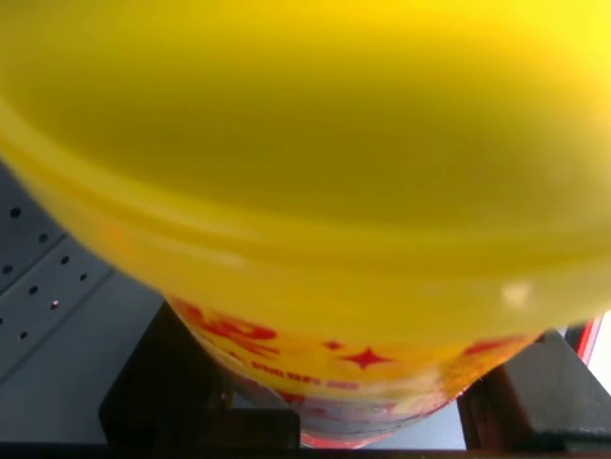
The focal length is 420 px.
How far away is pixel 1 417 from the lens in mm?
247

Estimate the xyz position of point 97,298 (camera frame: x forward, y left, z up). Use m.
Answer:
(0.290, 0.147, -0.049)

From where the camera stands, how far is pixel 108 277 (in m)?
0.30

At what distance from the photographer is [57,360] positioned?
26.7 centimetres

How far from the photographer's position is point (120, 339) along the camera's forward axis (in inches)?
10.89

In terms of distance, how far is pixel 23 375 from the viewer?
26.0cm

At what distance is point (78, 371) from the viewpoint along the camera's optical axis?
264 mm

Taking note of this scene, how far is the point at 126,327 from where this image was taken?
0.28 m

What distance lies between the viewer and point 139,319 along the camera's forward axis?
0.935 ft

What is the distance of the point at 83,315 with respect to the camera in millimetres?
283
